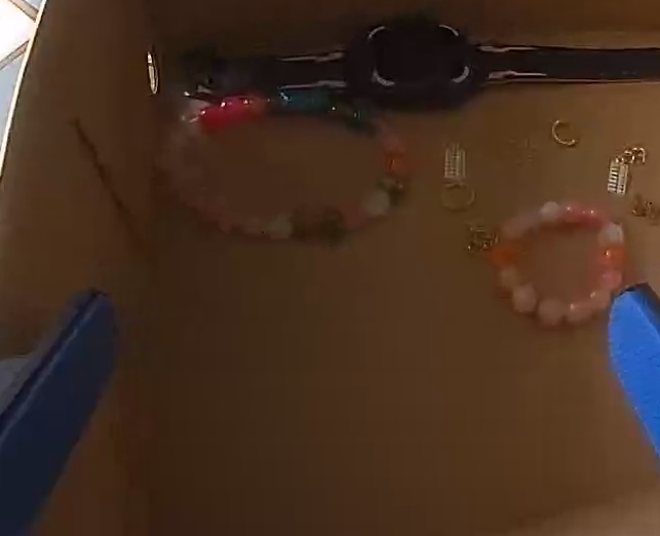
Compared with the point at (248, 24), is the point at (152, 336) farther from the camera? No
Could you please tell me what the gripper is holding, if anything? The gripper's jaws are apart and nothing is held between them.
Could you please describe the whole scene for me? The camera looks down into a dim, brown box-like space with a black watch lying along the far side. Two beaded bracelets, one larger than the other, lie near it along with several small gold-coloured jewellery pieces. Two blue gripper jaws reach in from the left and right edges.
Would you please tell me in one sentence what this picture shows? It shows a black watch, two colourful beaded bracelets and some small gold-coloured jewellery on a brown surface, with blue gripper jaws at either side.
